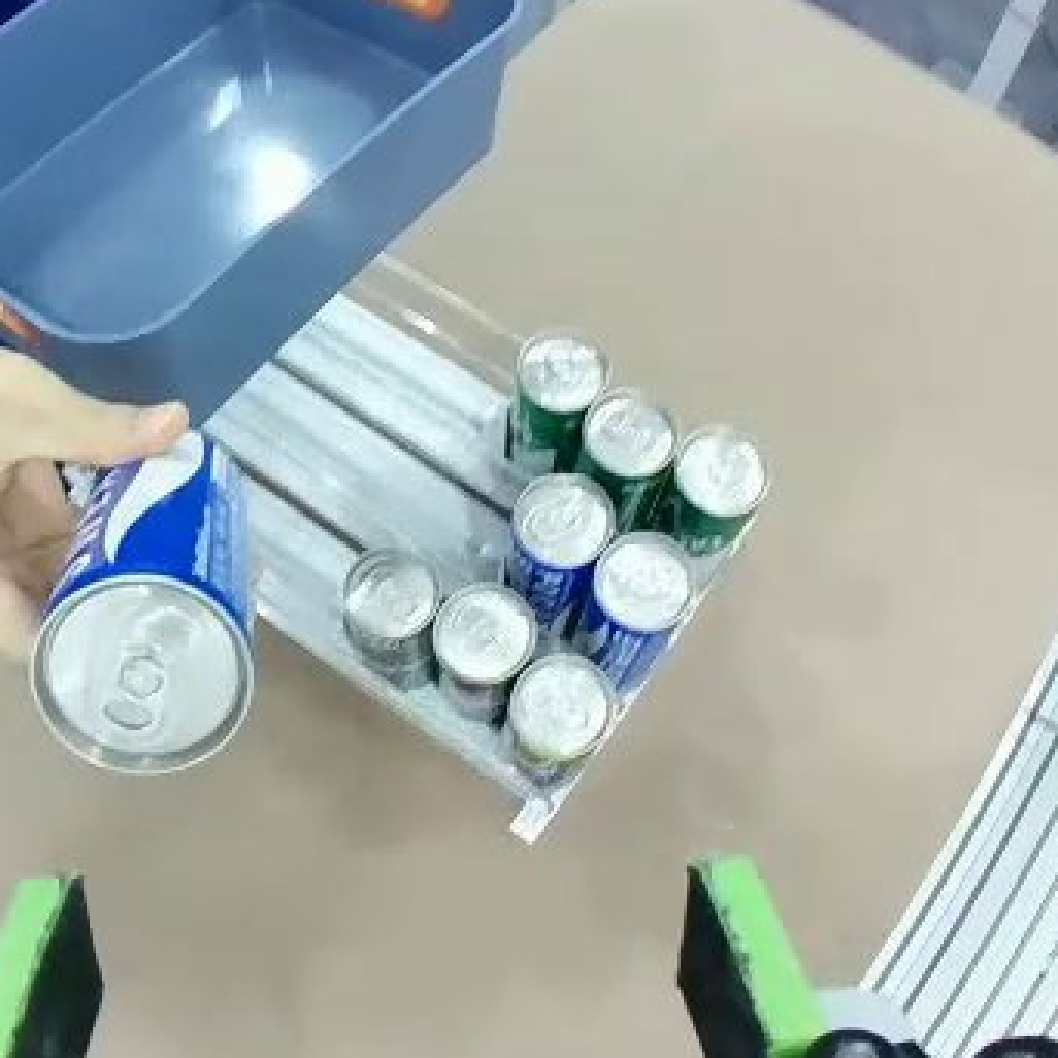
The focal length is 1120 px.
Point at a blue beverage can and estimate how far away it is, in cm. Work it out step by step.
Position in the image: (561, 524)
Edge pixels: (511, 530), (593, 566)
Span in pixels = sqrt((593 - 511)**2 + (566 - 530)**2) = 90 px
Physical span ~ 4.6 cm
Distance from the camera = focal length * physical span / span in pixels = 1120 * 4.6 / 90 = 57.2 cm
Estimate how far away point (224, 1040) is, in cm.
60.6
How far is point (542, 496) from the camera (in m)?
0.571
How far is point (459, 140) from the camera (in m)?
0.516
